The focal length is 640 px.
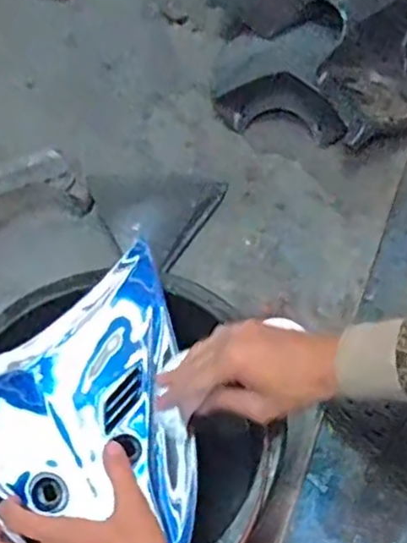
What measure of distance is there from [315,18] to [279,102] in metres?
0.136

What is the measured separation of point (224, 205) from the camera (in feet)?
3.320

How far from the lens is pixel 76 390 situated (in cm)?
56.7

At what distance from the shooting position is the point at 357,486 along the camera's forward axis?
794mm

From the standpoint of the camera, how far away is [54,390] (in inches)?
22.33

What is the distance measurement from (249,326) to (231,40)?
706 millimetres

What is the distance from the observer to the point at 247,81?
1042 mm

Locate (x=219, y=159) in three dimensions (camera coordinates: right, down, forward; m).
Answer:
(0.029, -0.170, 1.063)

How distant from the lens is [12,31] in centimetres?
125.4

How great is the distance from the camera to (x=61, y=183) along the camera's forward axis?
100.8 cm

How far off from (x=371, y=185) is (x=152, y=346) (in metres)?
0.520

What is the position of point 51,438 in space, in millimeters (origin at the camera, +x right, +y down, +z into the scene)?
(-129, 144, 555)

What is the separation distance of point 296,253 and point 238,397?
1.503 feet

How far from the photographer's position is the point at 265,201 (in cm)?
99.9

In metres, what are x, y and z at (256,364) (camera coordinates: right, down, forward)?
(0.042, 0.074, 0.500)

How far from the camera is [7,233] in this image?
105.8 centimetres
